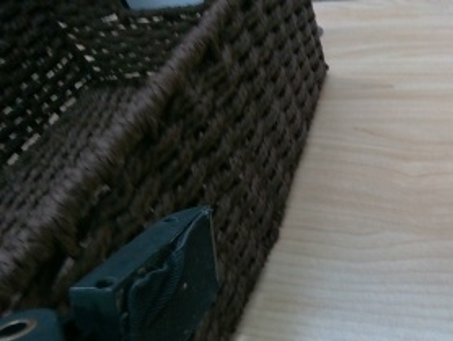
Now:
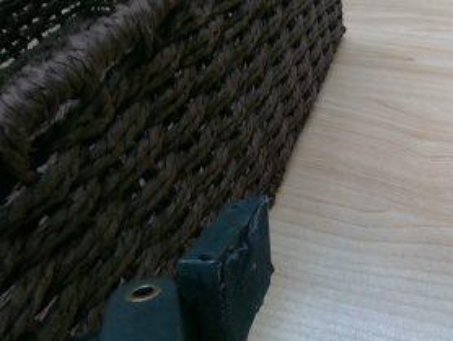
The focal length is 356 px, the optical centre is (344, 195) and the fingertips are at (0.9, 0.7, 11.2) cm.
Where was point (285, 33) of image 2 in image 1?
[270, 86]
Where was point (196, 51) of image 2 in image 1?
[193, 124]
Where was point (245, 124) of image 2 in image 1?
[243, 174]
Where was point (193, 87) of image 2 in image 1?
[194, 153]
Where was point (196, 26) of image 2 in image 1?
[191, 105]
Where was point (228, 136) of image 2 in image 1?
[230, 186]
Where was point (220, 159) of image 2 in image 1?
[224, 207]
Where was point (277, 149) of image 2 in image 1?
[276, 188]
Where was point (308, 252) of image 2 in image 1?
[313, 278]
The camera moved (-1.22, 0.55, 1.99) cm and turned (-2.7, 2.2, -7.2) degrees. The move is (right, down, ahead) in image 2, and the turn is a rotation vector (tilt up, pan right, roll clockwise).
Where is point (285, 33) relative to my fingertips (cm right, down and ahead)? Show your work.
In image 1: (270, 86)
Lens distortion: small
With the camera's turn undone = (270, 86) rotated by (2.7, -2.2, 7.2) degrees = (270, 57)
Disparity in y = 57 - 33 = 24 px
Pixels from centre = 57 - 195 = -138 px
Depth = (focal length · move down - pixels from centre · move ahead) / disparity = (356 · 0.55 - (-138) · 1.99) / 24 = (195.8 - (-274.62)) / 24 = 470.42 / 24 = 19.6 cm
Right of the camera = (x - centre x) · depth / focal length = (285 - 344) · 19.6 / 356 = -3.2 cm
Down from the camera = (y - centre y) · depth / focal length = (33 - 195) · 19.6 / 356 = -8.9 cm
Offset = (right, down, depth) - fingertips = (-3.2, -8.9, 19.6) - (0.9, 0.7, 11.2) = (-4.1, -9.6, 8.4) cm
Would closing now pinch that exact spot? no
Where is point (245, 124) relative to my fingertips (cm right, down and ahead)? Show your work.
In image 1: (243, 174)
Lens distortion: small
With the camera's turn undone = (243, 174) rotated by (2.7, -2.2, 7.2) degrees = (232, 143)
Disparity in y = 143 - 124 = 19 px
Pixels from centre = 143 - 195 = -52 px
Depth = (focal length · move down - pixels from centre · move ahead) / disparity = (356 · 0.55 - (-52) · 1.99) / 19 = (195.8 - (-103.48)) / 19 = 299.28 / 19 = 15.8 cm
Right of the camera = (x - centre x) · depth / focal length = (245 - 344) · 15.8 / 356 = -4.4 cm
Down from the camera = (y - centre y) · depth / focal length = (124 - 195) · 15.8 / 356 = -3.2 cm
Offset = (right, down, depth) - fingertips = (-4.4, -3.2, 15.8) - (0.9, 0.7, 11.2) = (-5.3, -3.9, 4.6) cm
Would closing now pinch that exact spot? no
